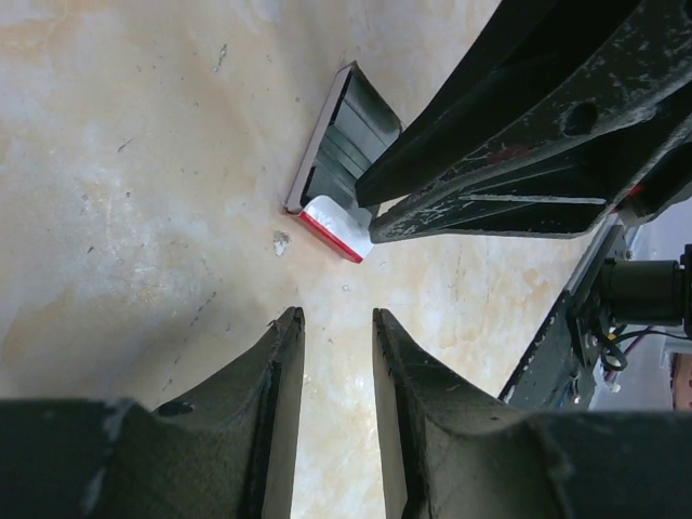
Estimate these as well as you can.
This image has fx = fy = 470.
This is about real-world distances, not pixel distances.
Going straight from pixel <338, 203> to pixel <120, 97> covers 8.2 centimetres.
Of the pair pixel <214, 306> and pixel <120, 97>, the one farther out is pixel <214, 306>.
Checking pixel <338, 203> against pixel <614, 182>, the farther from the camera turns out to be pixel <338, 203>.
